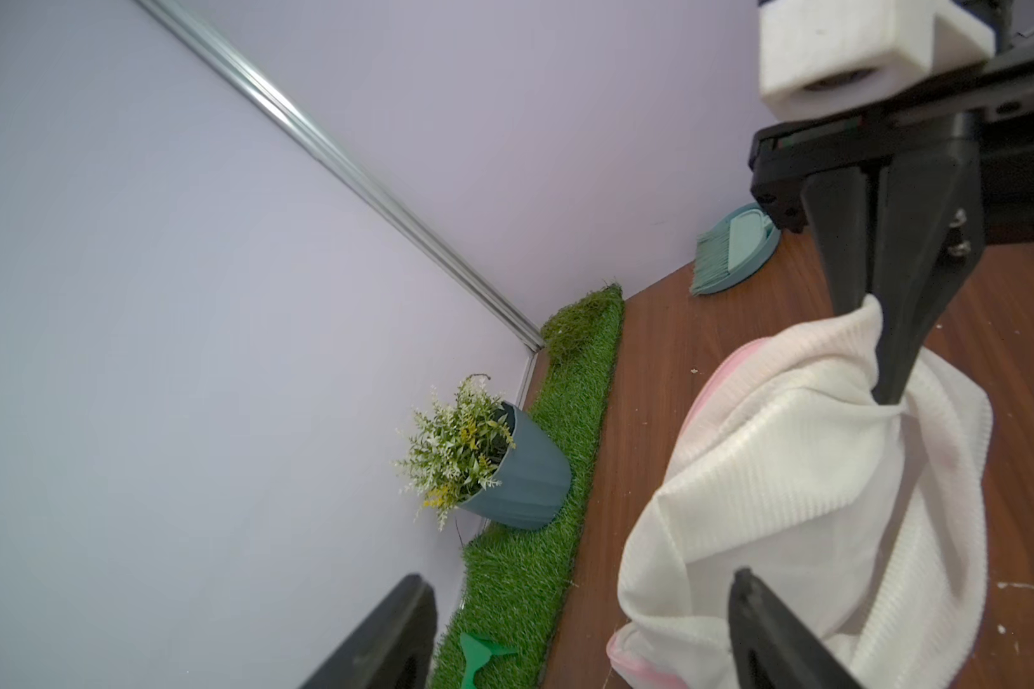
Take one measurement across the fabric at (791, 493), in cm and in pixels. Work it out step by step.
Physical span ≈ 10.8 cm
Endpoints: (659, 489), (981, 501)
Span in the image = √((981 − 659)² + (501 − 489)²) = 322 px
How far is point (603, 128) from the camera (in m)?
0.594
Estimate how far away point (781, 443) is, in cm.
12.9
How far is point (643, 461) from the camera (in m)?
0.514
